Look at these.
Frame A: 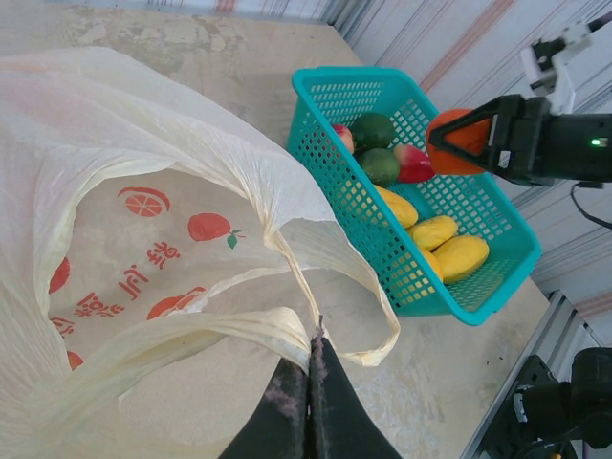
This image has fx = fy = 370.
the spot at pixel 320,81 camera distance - 47 centimetres
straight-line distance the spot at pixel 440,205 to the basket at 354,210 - 22 centimetres
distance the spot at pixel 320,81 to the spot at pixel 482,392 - 45 centimetres
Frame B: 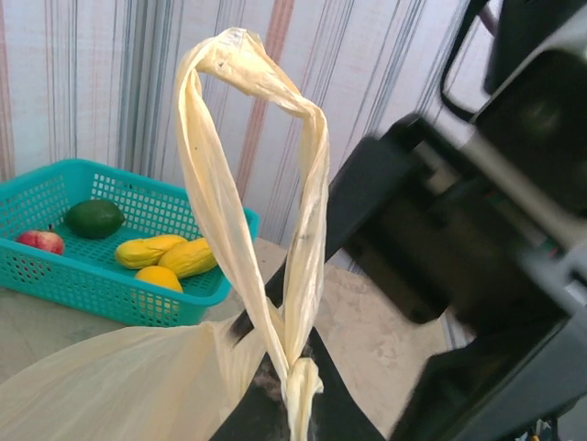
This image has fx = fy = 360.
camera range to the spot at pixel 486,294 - 13 centimetres
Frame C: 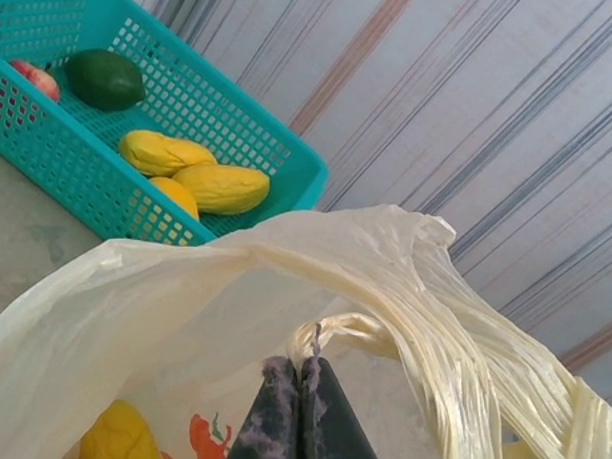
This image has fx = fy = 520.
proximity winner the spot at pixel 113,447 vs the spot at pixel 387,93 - The spot at pixel 113,447
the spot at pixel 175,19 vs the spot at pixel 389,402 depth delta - 21 centimetres
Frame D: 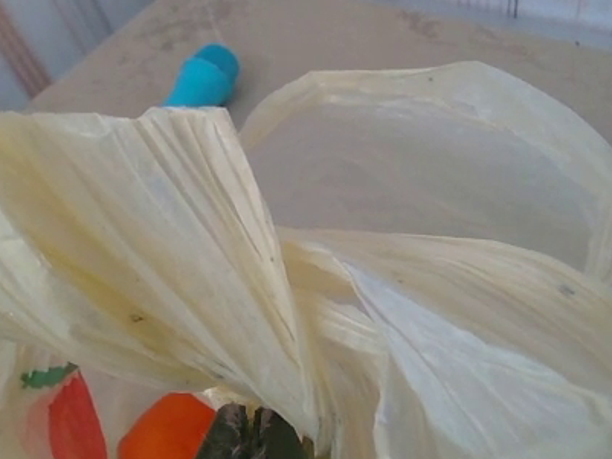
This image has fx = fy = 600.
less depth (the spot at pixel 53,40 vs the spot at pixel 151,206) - The spot at pixel 151,206
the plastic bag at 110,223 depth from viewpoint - 11 centimetres
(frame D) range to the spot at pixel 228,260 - 11 centimetres
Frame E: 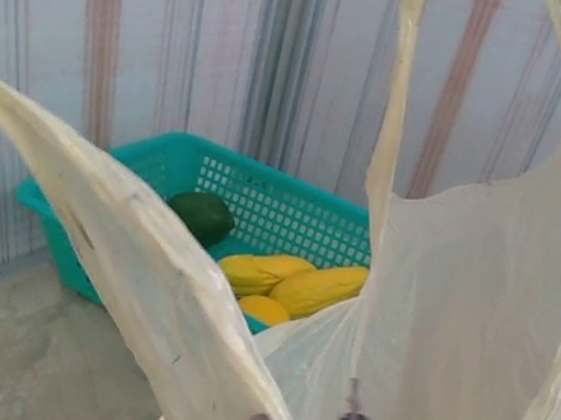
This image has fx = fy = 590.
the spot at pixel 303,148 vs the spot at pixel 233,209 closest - The spot at pixel 233,209
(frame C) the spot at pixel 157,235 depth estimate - 43 centimetres
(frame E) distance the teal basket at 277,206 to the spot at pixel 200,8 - 26 centimetres
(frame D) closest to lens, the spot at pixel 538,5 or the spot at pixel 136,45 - The spot at pixel 538,5
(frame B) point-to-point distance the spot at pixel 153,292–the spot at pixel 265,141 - 43 centimetres
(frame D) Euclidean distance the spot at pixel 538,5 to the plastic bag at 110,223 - 53 centimetres
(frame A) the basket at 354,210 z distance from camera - 44 centimetres
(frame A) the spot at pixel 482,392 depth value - 47 centimetres
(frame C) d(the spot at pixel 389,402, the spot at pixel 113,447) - 33 centimetres
